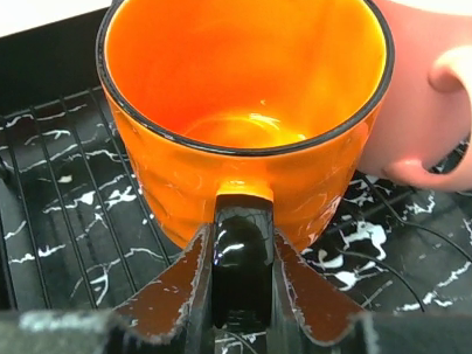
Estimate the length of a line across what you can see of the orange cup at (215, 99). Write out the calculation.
Physical size ≈ 7.2 cm
Endpoints: (107, 96), (378, 104)
Size in pixels = √((378 - 107)² + (104 - 96)²) = 271 px
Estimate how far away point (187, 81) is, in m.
0.181
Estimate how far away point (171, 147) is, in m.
0.116
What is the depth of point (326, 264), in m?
0.230
